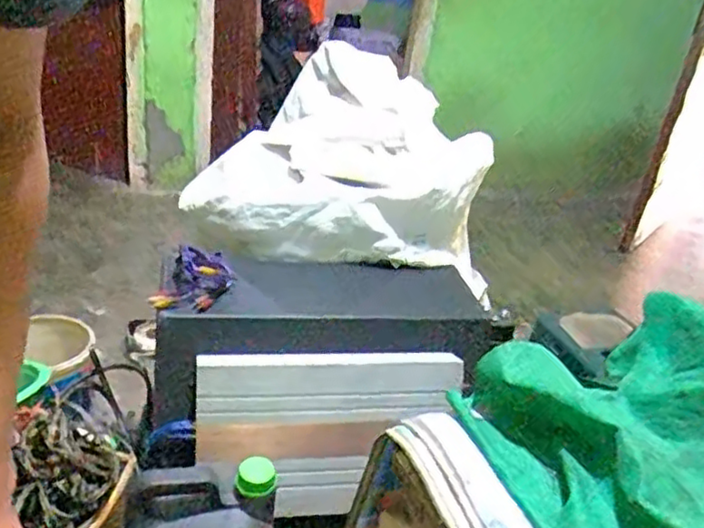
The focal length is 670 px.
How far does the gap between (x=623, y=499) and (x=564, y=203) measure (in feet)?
6.421

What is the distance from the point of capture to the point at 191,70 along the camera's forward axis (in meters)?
2.045

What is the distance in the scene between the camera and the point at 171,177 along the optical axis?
2.114 metres

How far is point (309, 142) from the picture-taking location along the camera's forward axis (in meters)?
1.323

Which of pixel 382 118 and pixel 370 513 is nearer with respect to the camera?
pixel 370 513

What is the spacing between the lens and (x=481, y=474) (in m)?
0.485

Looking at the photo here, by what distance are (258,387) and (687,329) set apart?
0.609 metres

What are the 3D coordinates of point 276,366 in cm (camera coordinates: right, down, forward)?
(-11.3, 15.2, 99.4)

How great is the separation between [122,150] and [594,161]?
4.935 feet

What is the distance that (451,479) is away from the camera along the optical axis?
1.582 ft

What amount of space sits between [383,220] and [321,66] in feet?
1.395

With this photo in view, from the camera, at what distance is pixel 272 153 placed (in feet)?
4.122

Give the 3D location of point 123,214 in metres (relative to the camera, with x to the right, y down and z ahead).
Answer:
(-0.719, -0.156, 2.079)

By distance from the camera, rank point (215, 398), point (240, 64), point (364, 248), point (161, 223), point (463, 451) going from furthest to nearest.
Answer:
point (240, 64) → point (161, 223) → point (364, 248) → point (215, 398) → point (463, 451)

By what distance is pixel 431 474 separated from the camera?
0.490m

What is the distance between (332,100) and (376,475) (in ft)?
2.937

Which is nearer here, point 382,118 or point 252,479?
point 252,479

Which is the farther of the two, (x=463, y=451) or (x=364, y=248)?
(x=364, y=248)

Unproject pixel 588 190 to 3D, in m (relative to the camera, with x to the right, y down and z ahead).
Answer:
(0.752, -0.233, 2.164)

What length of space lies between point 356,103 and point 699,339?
0.867m

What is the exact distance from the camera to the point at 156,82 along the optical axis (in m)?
2.046

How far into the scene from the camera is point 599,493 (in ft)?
1.419

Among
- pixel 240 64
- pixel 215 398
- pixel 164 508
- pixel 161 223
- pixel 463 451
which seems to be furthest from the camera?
pixel 240 64
